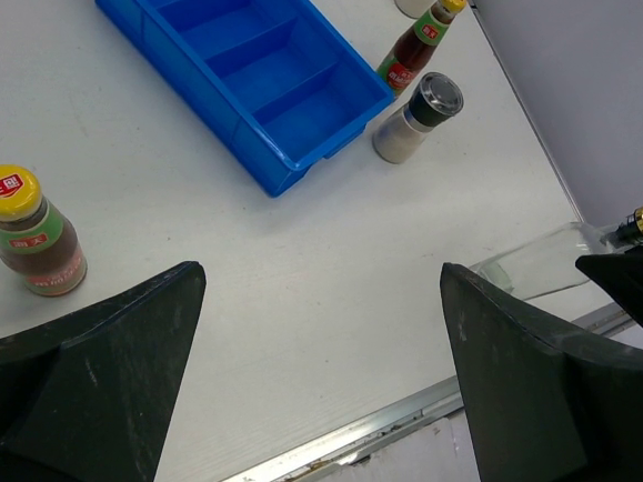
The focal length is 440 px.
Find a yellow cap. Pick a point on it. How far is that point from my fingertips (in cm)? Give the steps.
Where the fingertips would meet: at (320, 271), depth ≈ 14.9 cm
Yellow cap: at (14, 189), depth ≈ 25.7 cm
Forward = object depth - fingertip depth = 25.7 - 14.9 = 10.8 cm
Right of the fingertips ≈ -18.6 cm
Down from the fingertips ≈ -3.6 cm
Total distance = sqrt(forward^2 + right^2 + down^2) = sqrt(10.8^2 + (-18.6)^2 + (-3.6)^2) = 21.8 cm
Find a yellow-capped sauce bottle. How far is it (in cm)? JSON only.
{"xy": [34, 237], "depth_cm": 29.0}
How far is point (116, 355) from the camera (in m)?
0.094
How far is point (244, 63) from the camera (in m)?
0.580
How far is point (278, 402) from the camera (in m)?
0.451
